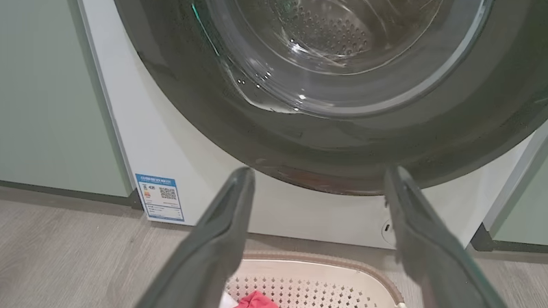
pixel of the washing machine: (180, 153)
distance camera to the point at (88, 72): 49.1 centimetres
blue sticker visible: True
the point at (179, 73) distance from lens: 42.5 centimetres
